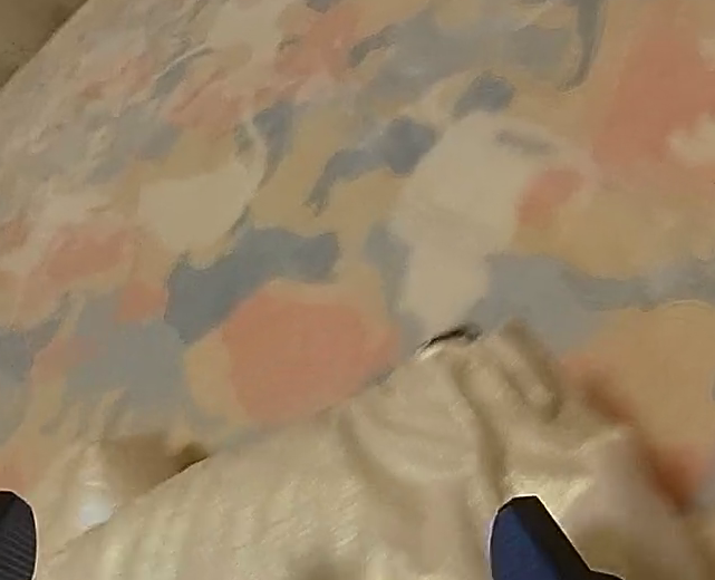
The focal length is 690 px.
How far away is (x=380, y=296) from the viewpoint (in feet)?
1.279

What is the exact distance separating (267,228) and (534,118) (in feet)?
0.647

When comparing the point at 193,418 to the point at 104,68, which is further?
the point at 104,68

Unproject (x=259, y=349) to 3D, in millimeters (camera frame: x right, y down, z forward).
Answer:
(-60, 36, 414)

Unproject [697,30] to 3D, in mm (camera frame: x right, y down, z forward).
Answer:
(210, -154, 355)

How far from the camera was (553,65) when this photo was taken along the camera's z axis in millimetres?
407

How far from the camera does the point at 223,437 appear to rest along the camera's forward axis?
39.0cm

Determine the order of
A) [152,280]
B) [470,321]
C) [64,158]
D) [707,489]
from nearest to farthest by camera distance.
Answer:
[707,489] → [470,321] → [152,280] → [64,158]

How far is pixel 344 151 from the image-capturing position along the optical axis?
471 millimetres

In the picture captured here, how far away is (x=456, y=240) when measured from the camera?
382 mm

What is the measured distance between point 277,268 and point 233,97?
0.219 m

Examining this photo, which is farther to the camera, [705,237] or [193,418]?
[193,418]

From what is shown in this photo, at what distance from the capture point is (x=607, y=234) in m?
0.331

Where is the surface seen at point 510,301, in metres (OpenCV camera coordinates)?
(0.078, 0.006, 0.343)

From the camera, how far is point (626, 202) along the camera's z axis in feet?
1.097

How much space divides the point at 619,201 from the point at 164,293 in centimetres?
32.6

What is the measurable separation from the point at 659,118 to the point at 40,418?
49.1 centimetres

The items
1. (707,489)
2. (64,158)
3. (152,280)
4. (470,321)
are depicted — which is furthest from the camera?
(64,158)

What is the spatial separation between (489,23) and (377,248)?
191 millimetres

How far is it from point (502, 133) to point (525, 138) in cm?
1.7

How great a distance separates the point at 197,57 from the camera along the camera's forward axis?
2.187ft

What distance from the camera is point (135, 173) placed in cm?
61.4

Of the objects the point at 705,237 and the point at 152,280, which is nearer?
the point at 705,237
